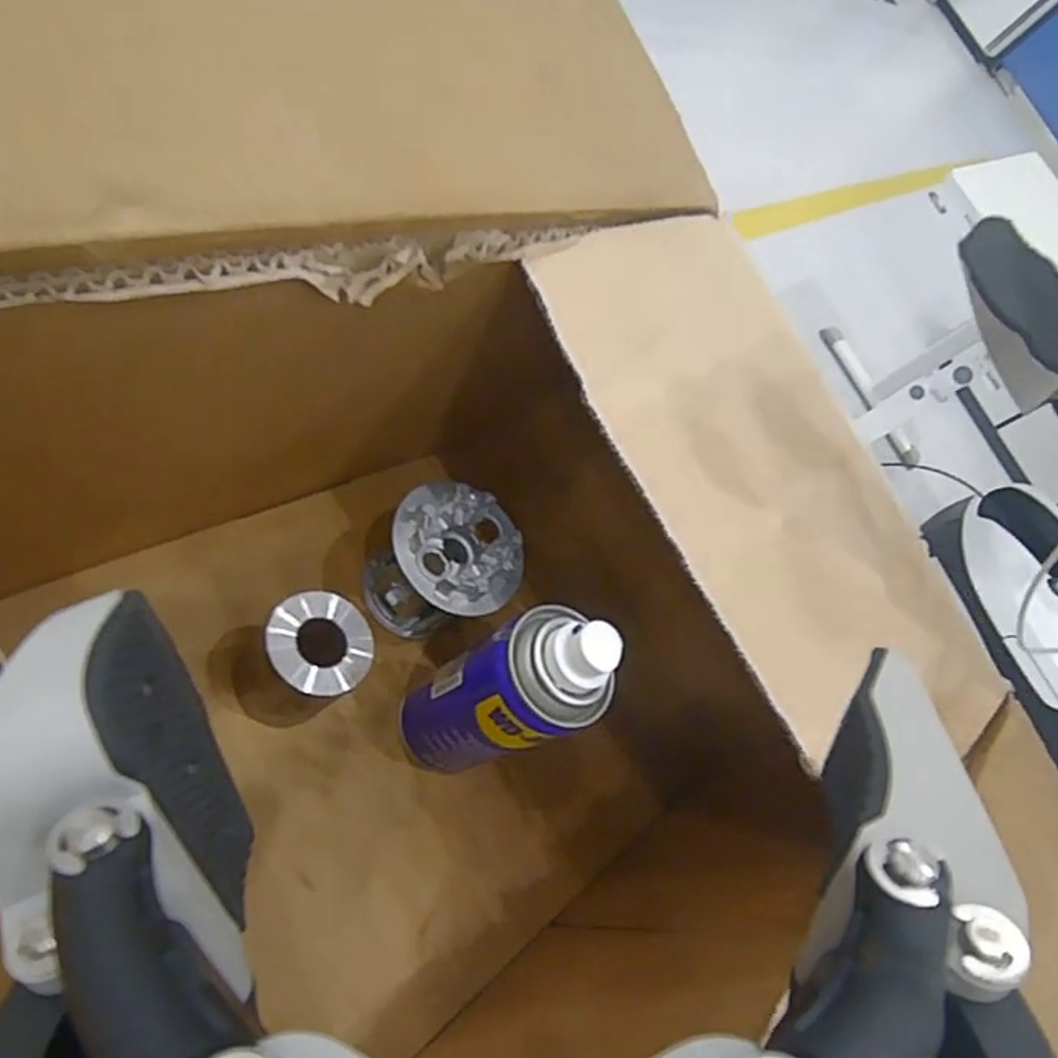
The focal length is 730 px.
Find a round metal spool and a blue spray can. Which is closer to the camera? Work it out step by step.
Round metal spool: pixel (458, 547), depth: about 30.3 cm
Blue spray can: pixel (539, 681), depth: about 23.8 cm
Depths: 23.8 < 30.3
Answer: blue spray can
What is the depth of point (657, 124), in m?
0.279
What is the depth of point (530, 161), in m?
0.227
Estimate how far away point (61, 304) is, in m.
0.149
